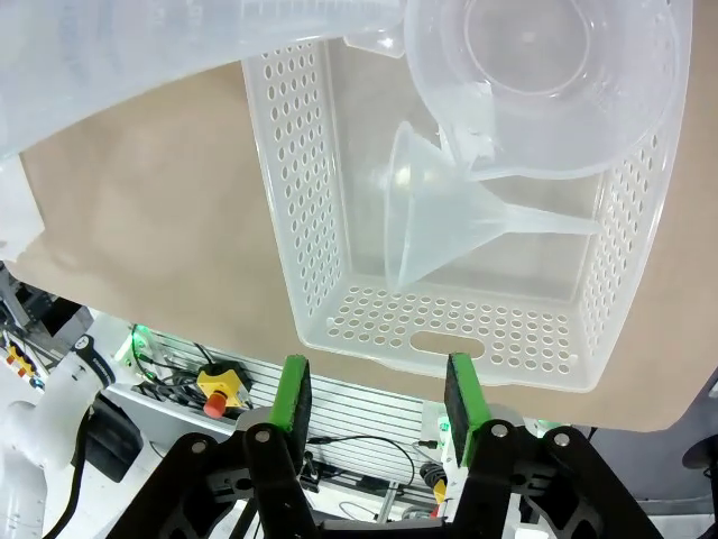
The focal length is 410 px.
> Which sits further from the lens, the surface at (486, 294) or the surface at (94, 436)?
the surface at (94, 436)
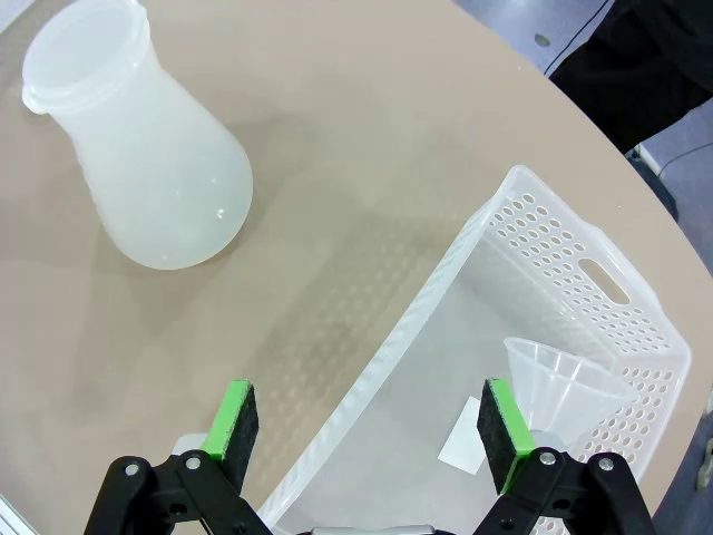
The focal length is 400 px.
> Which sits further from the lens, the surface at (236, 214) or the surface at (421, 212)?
the surface at (421, 212)
